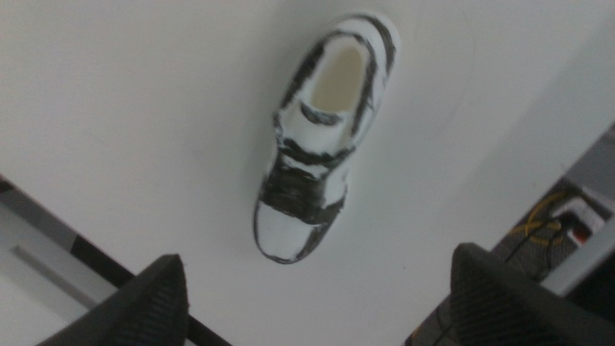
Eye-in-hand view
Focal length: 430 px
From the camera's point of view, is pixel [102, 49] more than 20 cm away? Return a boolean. true
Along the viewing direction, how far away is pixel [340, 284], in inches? roughly 12.6 in
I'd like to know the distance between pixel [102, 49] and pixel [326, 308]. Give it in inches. roughly 9.9 in
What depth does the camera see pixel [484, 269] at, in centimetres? roughly 10.0 cm
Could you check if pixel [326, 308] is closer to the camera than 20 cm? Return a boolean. false
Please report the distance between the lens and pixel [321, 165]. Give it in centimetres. roughly 23.3 cm
